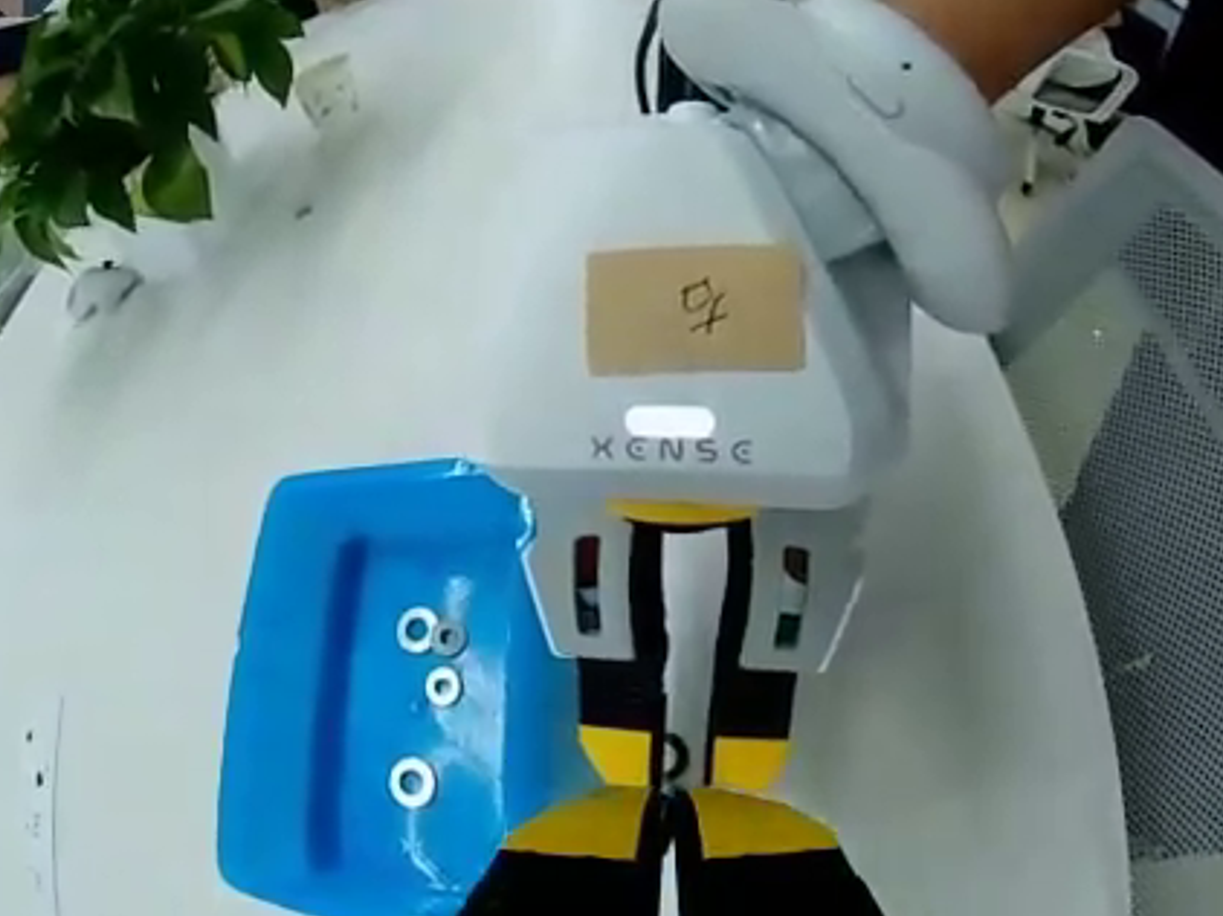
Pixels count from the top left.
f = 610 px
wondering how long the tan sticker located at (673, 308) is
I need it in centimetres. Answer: ~2.4 centimetres.
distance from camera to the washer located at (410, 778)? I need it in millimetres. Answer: ~211 millimetres.
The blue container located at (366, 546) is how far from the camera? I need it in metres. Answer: ~0.257 metres.
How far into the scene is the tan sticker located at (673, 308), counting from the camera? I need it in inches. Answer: ~2.6 inches.
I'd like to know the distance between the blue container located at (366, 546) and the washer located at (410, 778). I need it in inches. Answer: ~4.2 inches.
